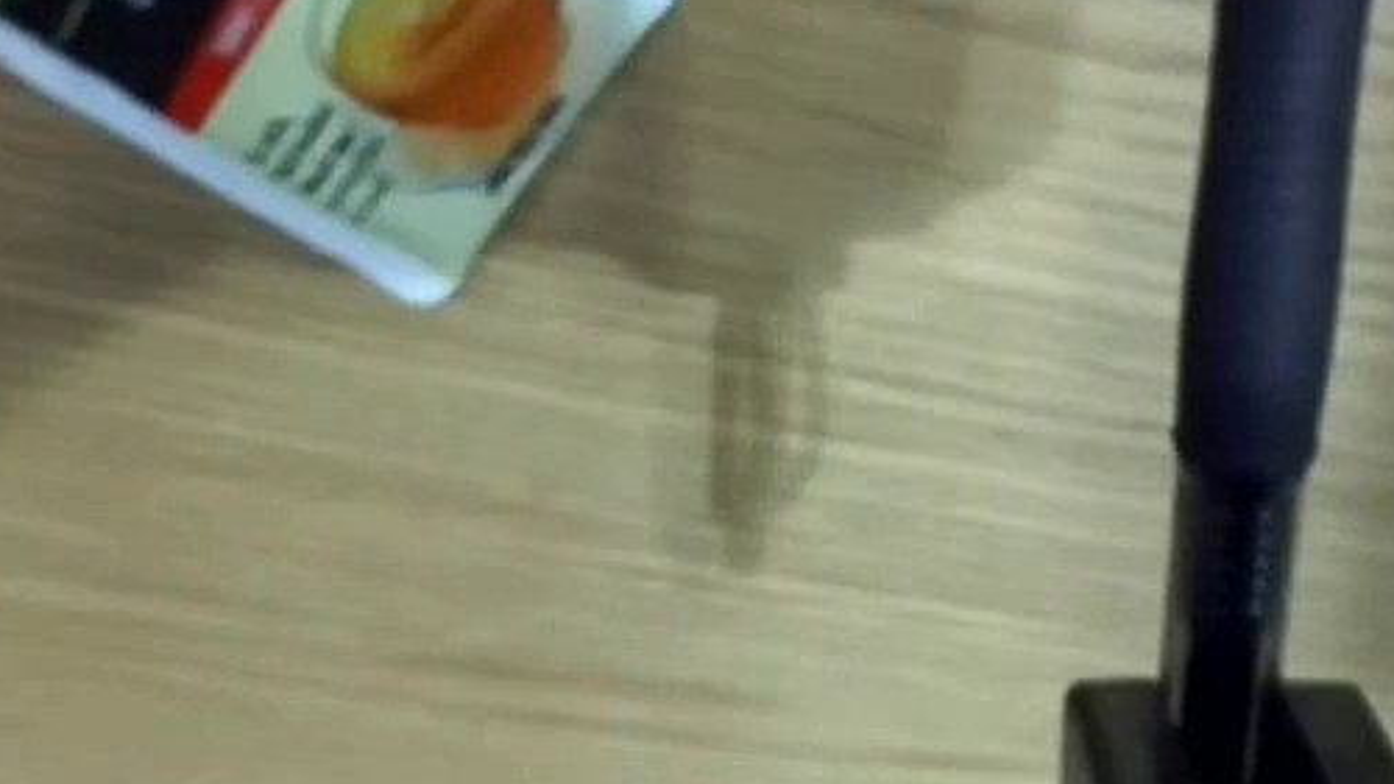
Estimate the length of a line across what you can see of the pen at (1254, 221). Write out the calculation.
True size ≈ 1.1 cm
Endpoints: (1192, 215), (1345, 232)
Size in pixels = √((1345 − 1192)² + (232 − 215)²) = 154 px
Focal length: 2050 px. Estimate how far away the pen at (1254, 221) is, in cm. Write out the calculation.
Depth = focal length × true size ÷ size in pixels = 2050 × 1.1 ÷ 154 = 14.6 cm
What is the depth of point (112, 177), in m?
0.258
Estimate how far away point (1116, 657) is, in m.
0.324
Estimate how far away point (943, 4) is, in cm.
25.3
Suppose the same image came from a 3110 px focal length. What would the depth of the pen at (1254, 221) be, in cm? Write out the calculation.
Depth = focal length × true size ÷ size in pixels = 3110 × 1.1 ÷ 154 = 22.2 cm
